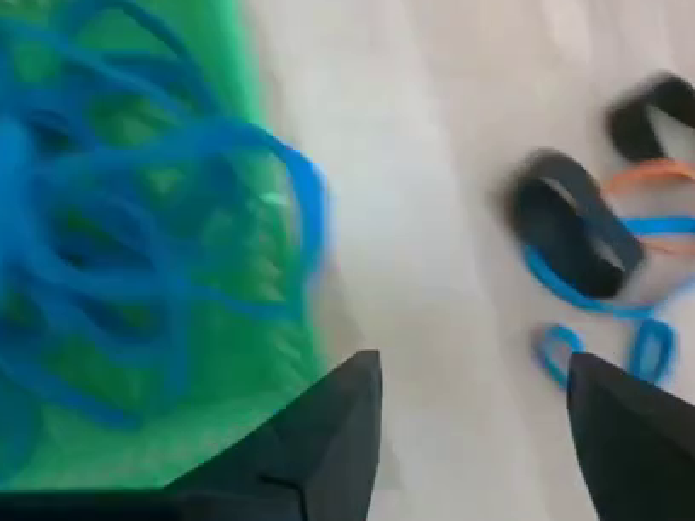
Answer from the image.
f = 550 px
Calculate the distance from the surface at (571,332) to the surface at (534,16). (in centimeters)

11.0

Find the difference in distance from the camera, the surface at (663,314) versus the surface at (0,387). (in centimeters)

3.7

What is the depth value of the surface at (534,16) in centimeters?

18.5

